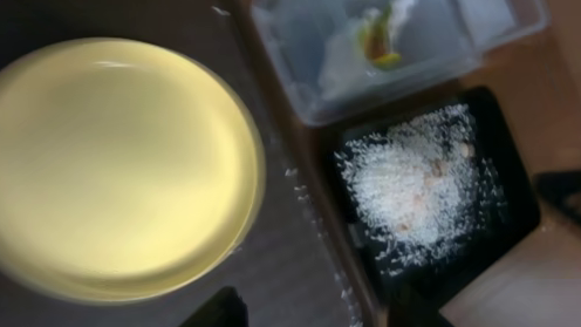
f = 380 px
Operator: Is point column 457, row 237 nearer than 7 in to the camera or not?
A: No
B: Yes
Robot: A
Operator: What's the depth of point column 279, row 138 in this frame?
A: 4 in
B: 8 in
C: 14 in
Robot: C
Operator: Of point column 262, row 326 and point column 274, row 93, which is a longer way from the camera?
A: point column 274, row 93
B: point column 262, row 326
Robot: A
